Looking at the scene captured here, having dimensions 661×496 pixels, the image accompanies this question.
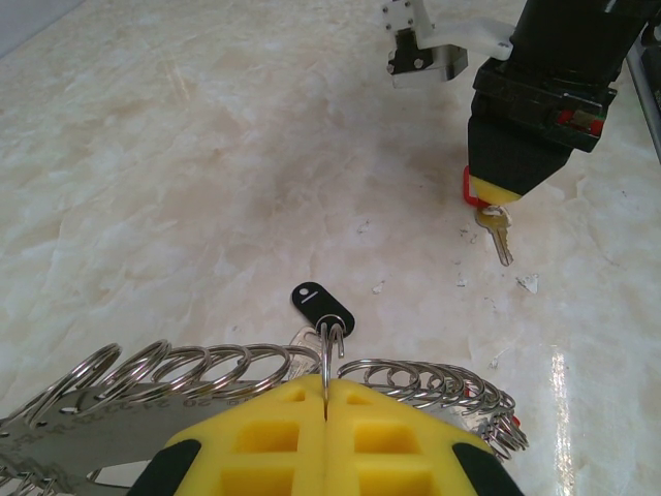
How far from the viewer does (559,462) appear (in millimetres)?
197

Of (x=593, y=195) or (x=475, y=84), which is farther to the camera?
(x=593, y=195)

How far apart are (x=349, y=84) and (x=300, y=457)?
1.339ft

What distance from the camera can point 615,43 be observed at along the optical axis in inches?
6.87

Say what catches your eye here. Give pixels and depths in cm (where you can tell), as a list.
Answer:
- keyring (207, 367)
- black key (320, 307): 25.4 cm

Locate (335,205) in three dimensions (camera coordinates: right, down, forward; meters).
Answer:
(0.009, -0.035, 0.311)

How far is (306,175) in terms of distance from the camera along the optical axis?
0.334 meters

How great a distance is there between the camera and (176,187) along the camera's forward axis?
0.333m

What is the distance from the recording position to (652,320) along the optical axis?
23.9cm

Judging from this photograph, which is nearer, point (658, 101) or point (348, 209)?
point (348, 209)

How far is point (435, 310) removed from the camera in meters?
0.252

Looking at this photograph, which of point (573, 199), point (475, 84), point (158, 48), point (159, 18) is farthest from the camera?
point (159, 18)

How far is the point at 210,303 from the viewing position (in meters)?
0.264

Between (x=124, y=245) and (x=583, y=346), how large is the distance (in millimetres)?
309

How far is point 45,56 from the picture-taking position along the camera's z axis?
1.607 feet

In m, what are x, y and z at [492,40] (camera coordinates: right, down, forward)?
(0.081, -0.102, 0.195)

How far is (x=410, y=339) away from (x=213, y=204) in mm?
182

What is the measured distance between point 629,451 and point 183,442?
0.754 feet
